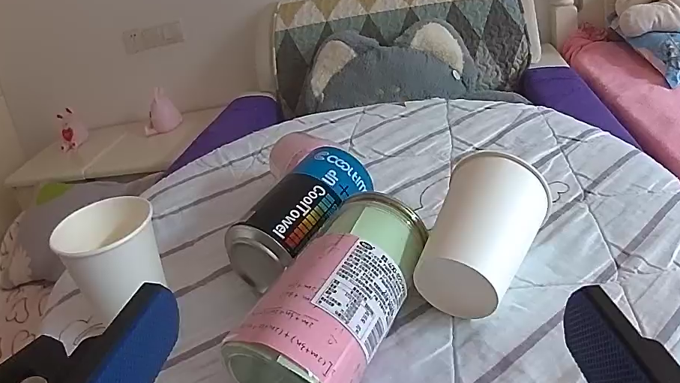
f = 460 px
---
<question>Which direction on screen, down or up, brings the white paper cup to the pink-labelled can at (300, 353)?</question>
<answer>down</answer>
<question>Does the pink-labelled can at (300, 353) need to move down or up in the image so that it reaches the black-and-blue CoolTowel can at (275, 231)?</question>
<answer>up</answer>
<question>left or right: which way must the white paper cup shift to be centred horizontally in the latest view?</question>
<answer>left</answer>
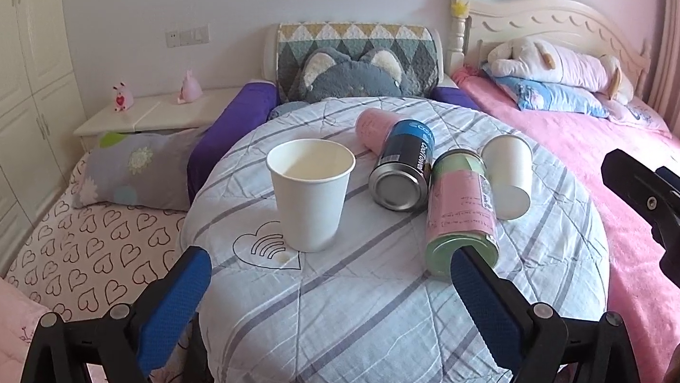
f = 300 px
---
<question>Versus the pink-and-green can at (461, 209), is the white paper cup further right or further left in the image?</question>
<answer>left</answer>
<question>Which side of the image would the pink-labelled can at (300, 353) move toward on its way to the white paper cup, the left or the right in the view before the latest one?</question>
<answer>right</answer>
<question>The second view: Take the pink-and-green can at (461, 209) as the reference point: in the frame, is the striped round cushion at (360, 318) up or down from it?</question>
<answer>down</answer>
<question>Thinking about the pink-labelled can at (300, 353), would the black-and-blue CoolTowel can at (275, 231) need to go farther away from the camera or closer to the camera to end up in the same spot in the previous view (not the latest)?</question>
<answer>closer</answer>
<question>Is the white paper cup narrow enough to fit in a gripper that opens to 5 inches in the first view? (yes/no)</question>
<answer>yes</answer>
